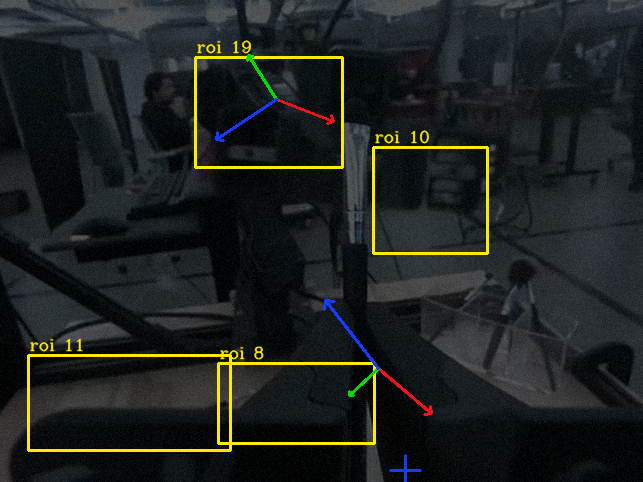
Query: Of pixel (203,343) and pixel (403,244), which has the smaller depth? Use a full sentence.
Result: Of pixel (203,343) and pixel (403,244), nearest the camera position is pixel (203,343).
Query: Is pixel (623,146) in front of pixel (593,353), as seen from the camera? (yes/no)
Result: No.
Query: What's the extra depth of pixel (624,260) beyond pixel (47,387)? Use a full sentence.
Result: From the camera, pixel (624,260) is more distant than pixel (47,387) by 2.22 m.
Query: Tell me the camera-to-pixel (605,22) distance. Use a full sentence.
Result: Pixel (605,22) has a depth from the camera of 4.28 m.
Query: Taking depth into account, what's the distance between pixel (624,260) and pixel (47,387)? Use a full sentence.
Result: Measured point to point, pixel (624,260) and pixel (47,387) are 3.21 m apart.
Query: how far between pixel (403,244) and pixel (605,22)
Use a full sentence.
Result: The distance separating pixel (403,244) and pixel (605,22) is roughly 3.22 m.
